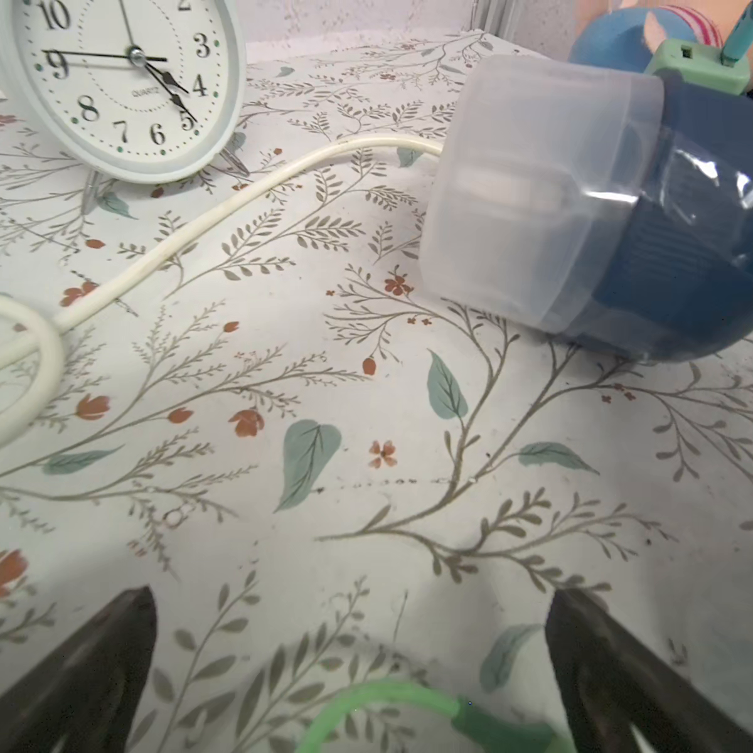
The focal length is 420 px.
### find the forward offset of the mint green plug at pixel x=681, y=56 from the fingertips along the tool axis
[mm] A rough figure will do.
180 mm.

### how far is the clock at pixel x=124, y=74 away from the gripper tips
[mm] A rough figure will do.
218 mm.

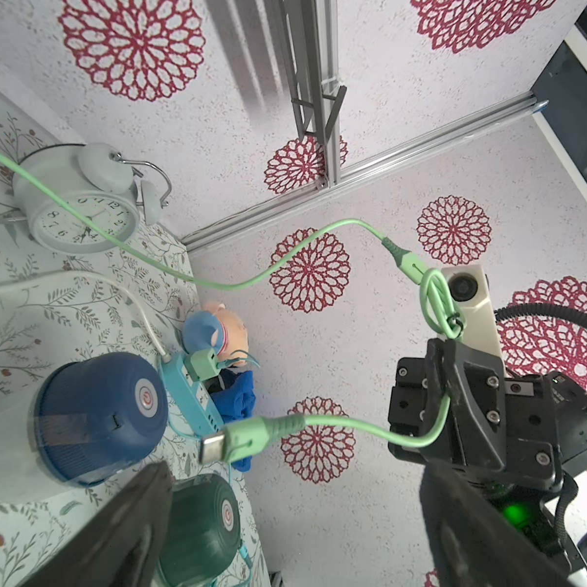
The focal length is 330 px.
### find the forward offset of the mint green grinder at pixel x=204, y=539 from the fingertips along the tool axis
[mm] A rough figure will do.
106 mm.

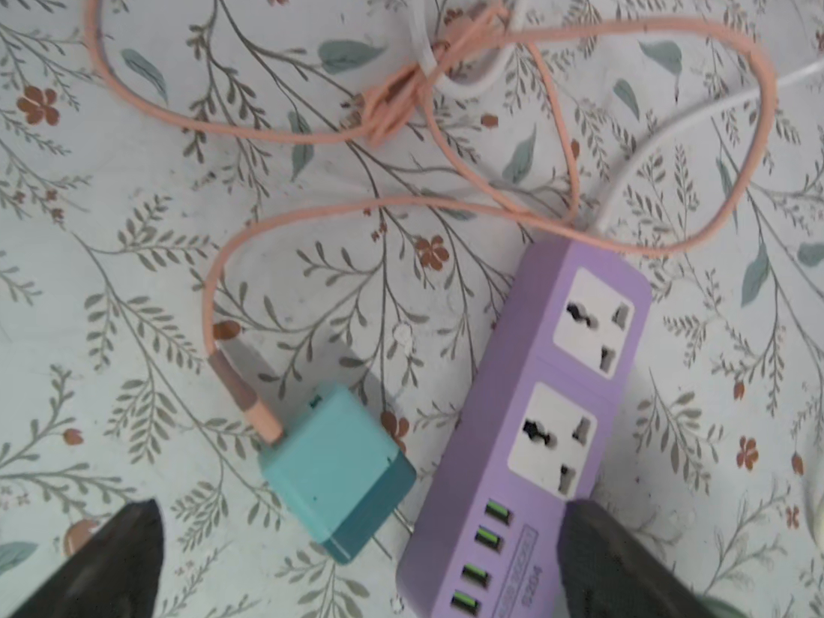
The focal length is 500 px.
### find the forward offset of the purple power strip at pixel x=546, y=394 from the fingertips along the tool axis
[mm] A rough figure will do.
84 mm.

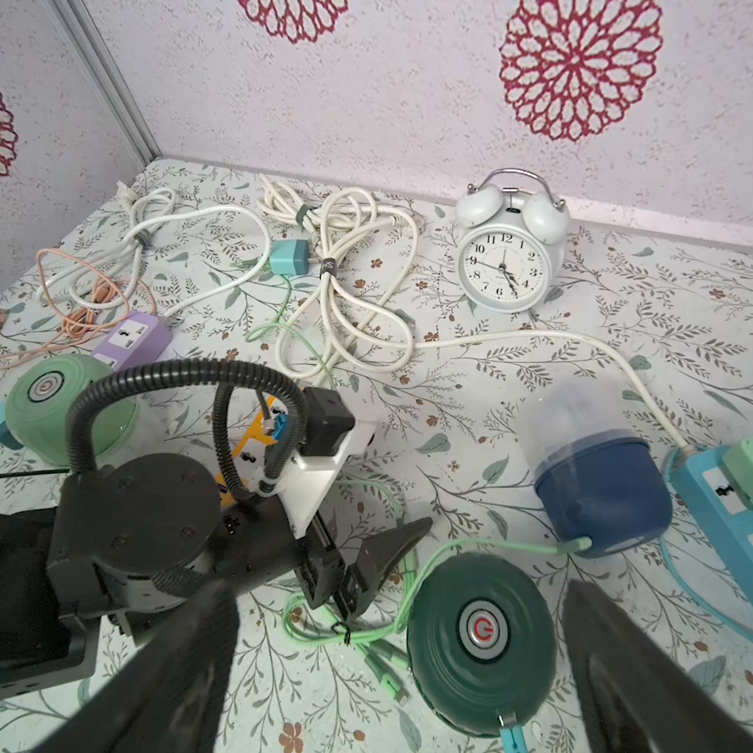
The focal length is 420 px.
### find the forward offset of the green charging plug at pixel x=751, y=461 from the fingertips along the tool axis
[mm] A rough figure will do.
185 mm.

